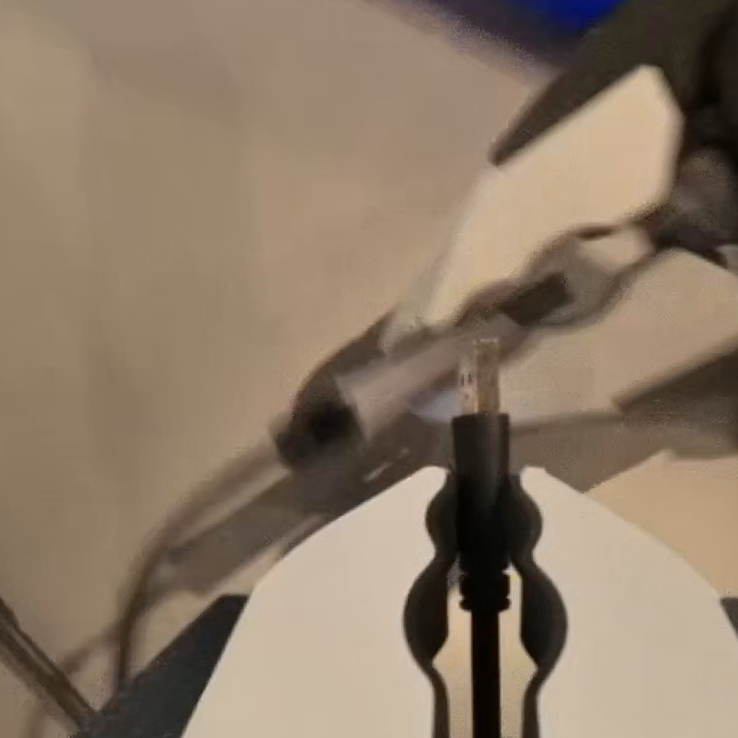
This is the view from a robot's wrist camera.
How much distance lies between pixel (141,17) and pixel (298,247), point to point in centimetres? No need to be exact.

roughly 10 centimetres

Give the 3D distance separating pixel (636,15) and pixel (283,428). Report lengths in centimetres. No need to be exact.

roughly 15 centimetres

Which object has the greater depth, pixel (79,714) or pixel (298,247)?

pixel (298,247)

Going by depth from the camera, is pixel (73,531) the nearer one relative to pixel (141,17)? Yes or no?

yes

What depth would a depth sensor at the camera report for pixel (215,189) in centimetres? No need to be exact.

roughly 29 centimetres

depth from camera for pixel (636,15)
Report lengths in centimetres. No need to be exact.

roughly 18 centimetres

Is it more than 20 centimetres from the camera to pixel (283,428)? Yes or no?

yes

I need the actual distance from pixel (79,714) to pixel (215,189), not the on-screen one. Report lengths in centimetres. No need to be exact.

roughly 18 centimetres

